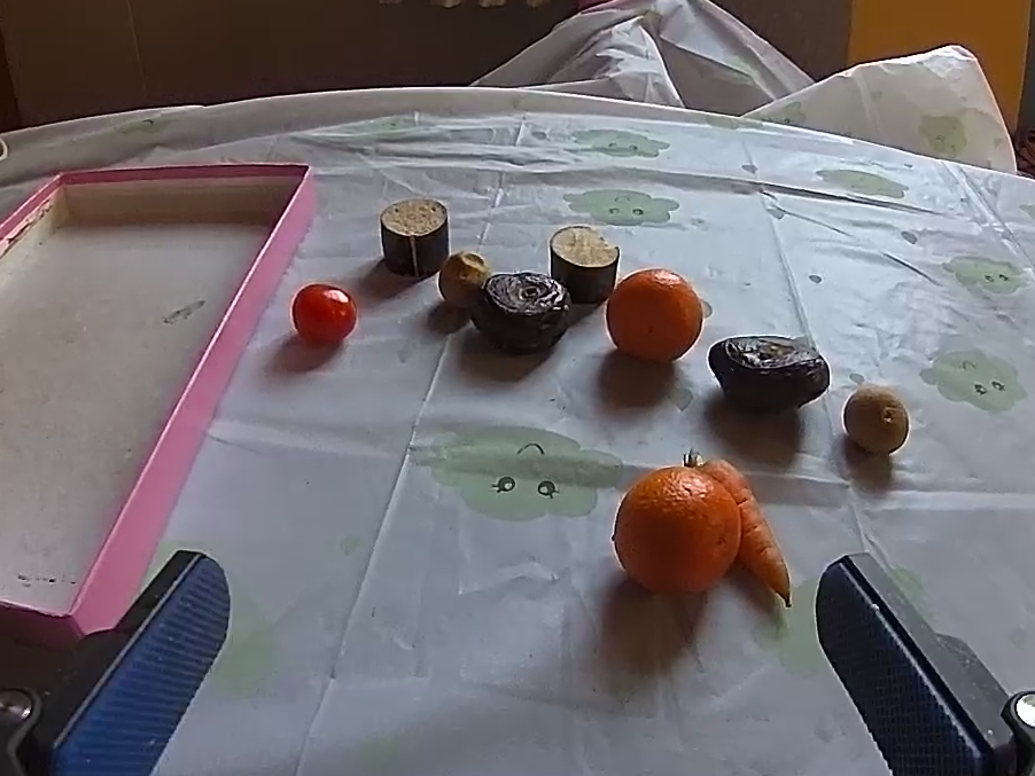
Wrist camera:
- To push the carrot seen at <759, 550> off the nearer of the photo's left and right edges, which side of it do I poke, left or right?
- left
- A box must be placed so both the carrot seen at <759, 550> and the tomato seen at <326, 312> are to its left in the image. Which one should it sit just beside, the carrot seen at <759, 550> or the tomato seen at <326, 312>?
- the carrot
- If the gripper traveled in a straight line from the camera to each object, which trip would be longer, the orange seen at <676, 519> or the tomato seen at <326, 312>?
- the tomato
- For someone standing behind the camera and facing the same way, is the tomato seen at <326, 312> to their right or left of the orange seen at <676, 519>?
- left
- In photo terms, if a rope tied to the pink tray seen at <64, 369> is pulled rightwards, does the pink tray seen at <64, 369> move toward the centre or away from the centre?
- toward the centre
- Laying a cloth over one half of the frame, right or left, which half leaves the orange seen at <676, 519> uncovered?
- left
